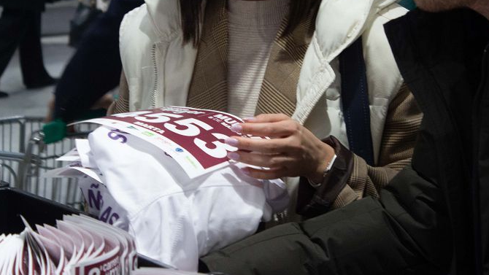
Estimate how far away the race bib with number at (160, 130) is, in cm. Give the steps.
Edges: (82, 121), (230, 137)
Real size ~ 24.7 cm
Size in the image = sqrt((230 - 82)**2 + (137 - 121)**2) = 149 px
Focal length ~ 900 px
Depth = focal length * real size / size in the image = 900 * 24.7 / 149 = 149.2 cm
